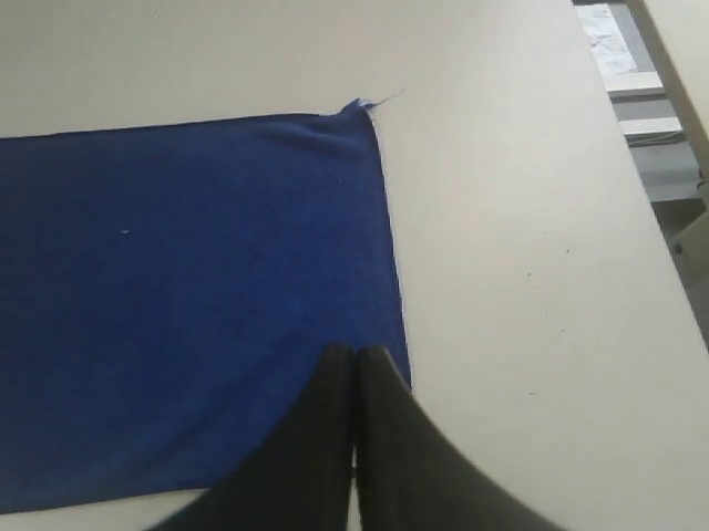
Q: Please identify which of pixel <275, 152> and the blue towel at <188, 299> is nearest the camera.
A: Closer: the blue towel at <188, 299>
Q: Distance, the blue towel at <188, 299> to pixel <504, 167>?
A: approx 272 millimeters
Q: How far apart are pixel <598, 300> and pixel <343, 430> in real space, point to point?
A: Just about 362 millimeters.
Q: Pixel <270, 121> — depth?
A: Maybe 476 millimeters.
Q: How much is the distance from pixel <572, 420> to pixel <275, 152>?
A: Somewhere around 301 millimeters.
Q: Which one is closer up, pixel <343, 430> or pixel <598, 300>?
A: Pixel <343, 430> is nearer the lens.
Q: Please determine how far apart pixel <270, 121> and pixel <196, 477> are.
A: About 286 millimeters.
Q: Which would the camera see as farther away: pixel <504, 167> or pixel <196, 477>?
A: Farther: pixel <504, 167>
